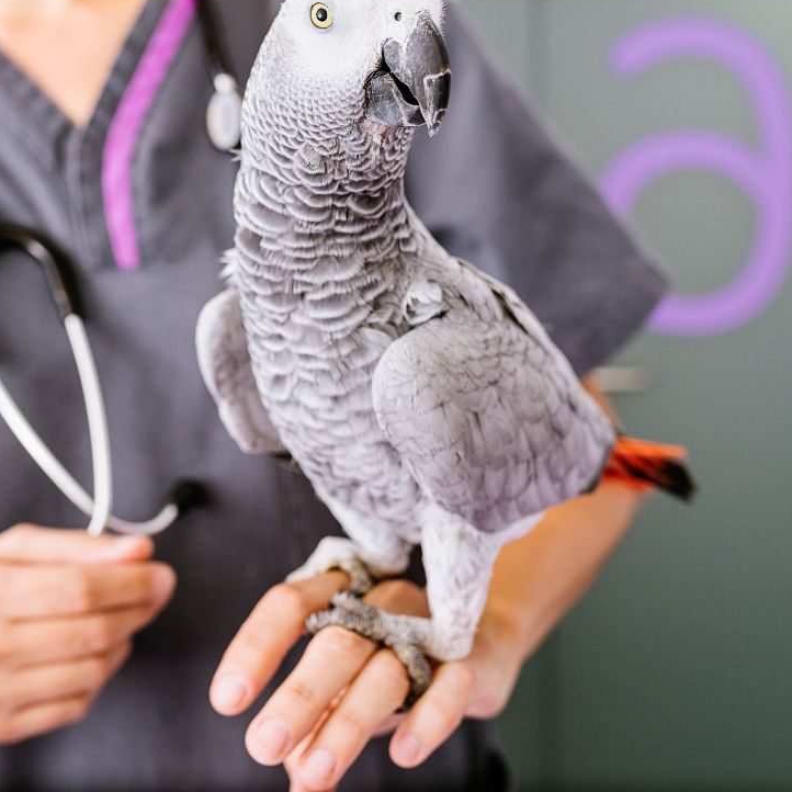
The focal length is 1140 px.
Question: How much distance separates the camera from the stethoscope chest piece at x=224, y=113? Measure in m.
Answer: 0.551 meters from the camera.

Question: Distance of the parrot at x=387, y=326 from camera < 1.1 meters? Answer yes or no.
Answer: Yes.

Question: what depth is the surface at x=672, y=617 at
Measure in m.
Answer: Depth: 0.798 meters.

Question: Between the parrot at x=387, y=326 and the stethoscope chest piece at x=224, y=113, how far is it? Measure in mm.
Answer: Estimated: 136 millimeters.

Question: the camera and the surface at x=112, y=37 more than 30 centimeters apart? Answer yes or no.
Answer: Yes.

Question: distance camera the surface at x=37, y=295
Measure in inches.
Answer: Roughly 24.1 inches from the viewpoint.

